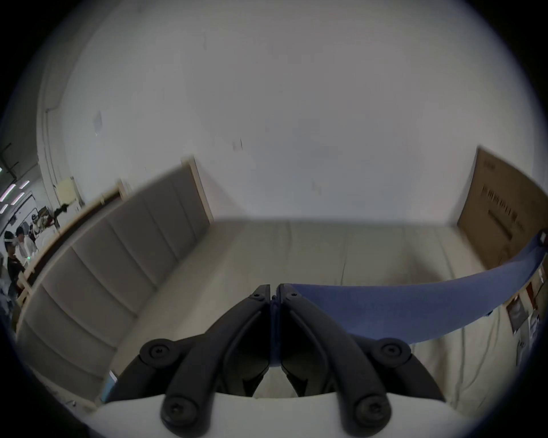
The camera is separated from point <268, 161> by 25.4 inches.
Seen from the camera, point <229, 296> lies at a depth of 17.9 inches.
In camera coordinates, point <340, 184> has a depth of 24.9 inches.
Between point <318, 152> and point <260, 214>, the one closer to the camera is point <318, 152>.
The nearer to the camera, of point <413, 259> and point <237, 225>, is point <413, 259>.
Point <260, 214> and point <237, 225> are 4.9 inches apart.
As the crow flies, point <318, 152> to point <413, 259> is 21.9 inches.
